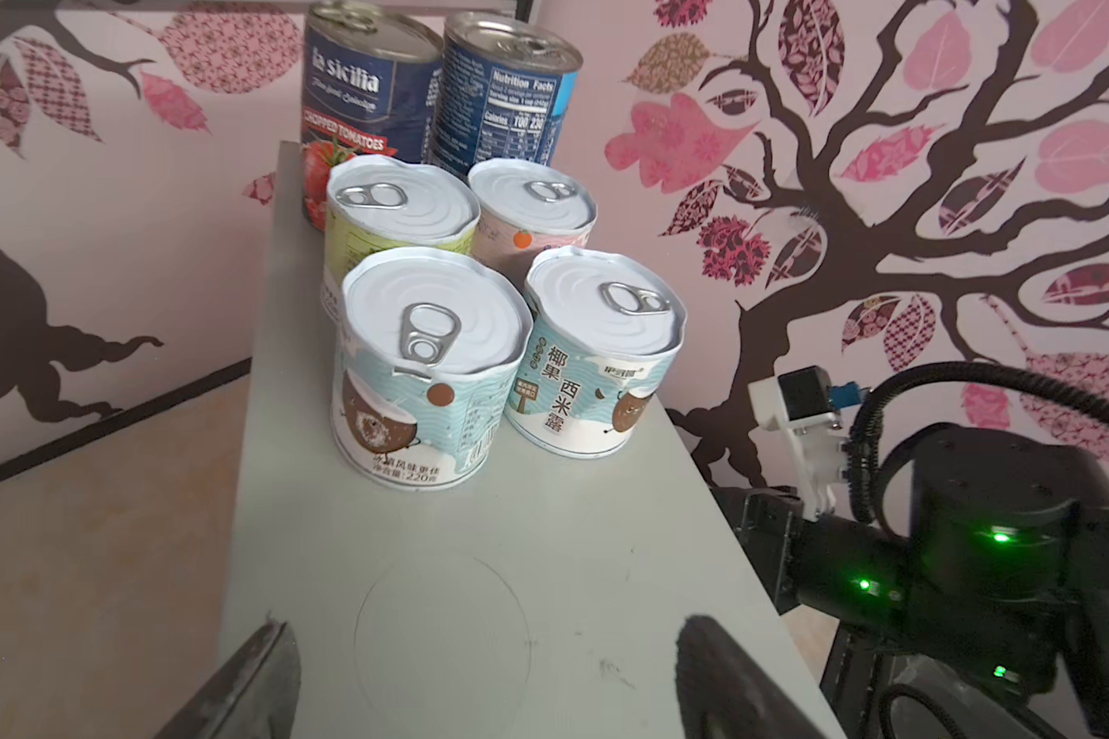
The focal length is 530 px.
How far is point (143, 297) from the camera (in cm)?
59.2
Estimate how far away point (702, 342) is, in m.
0.72
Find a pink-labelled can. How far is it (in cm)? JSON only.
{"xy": [539, 209], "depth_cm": 28.8}
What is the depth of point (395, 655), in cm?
17.2
